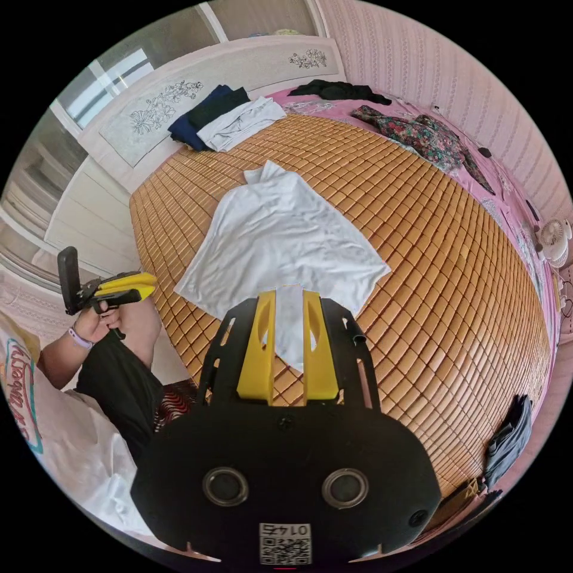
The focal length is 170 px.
**Give the depth of point (301, 188) relative to the camera. [cm]**
About 30.1 cm

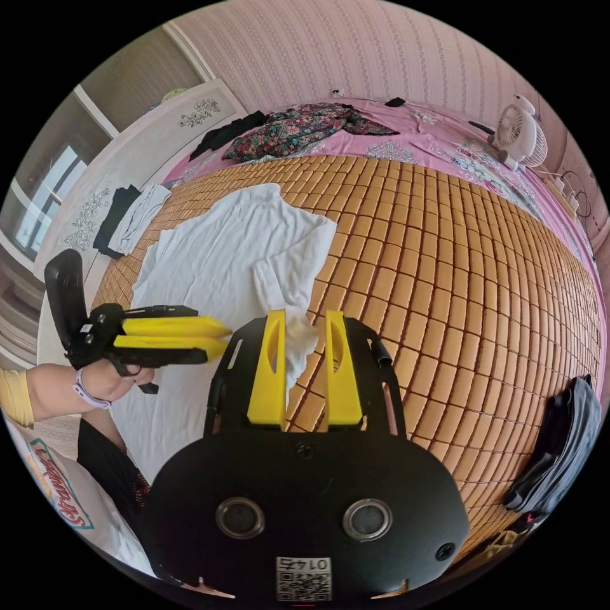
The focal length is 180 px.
**Give the depth of point (216, 182) relative to the camera. [cm]**
About 40.9 cm

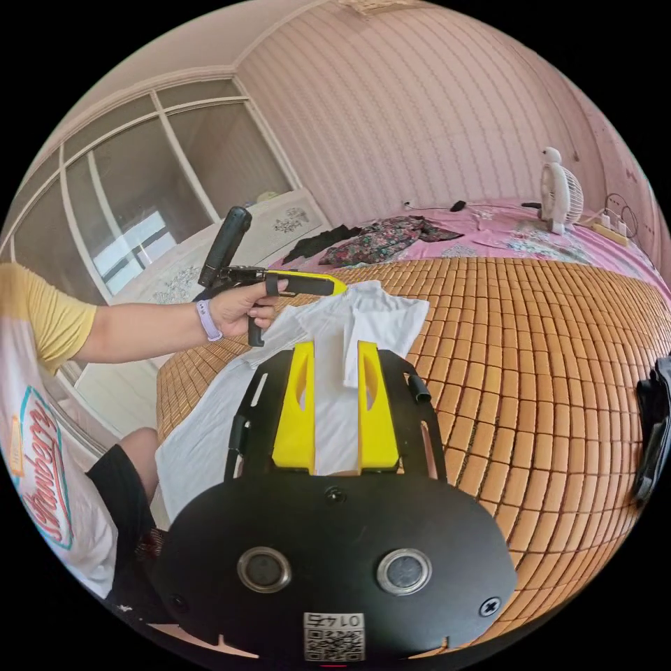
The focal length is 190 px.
**Give the depth of point (449, 207) relative to the camera. [cm]**
About 89.1 cm

